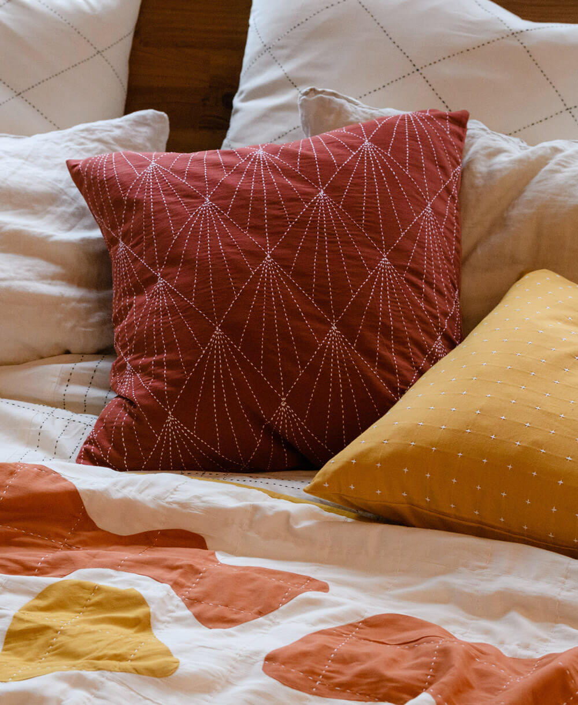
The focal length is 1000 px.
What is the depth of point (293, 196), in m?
1.187
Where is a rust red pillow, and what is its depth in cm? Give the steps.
Pixel: (274, 291)
Endpoints: (80, 455), (463, 138)
Apparent size = sqrt((463 - 80)**2 + (455 - 138)**2) = 497 px
Actual size ~ 58.0 cm
Distance = focal length * actual size / apparent size = 1000 * 58.0 / 497 = 116.7 cm
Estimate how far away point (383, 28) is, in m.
1.425
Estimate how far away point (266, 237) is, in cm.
116.9
